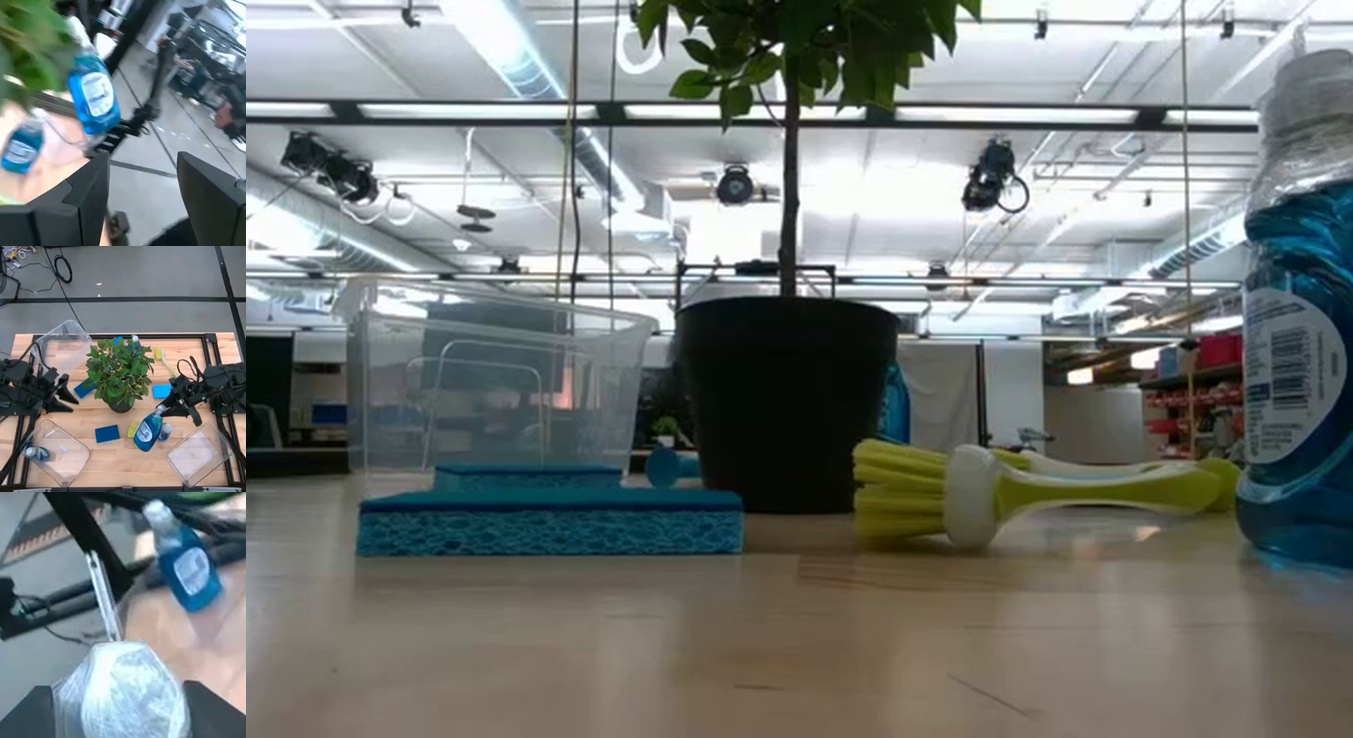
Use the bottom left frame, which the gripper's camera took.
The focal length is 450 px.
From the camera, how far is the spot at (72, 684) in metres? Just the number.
0.094
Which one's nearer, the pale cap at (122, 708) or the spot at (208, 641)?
pale cap at (122, 708)
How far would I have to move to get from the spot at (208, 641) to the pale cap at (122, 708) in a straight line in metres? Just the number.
0.540
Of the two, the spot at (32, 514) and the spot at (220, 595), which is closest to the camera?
spot at (220, 595)
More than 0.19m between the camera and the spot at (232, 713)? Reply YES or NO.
NO
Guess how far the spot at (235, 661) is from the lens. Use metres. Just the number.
0.568
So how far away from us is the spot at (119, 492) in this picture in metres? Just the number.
0.653
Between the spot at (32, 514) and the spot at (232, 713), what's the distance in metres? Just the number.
4.021
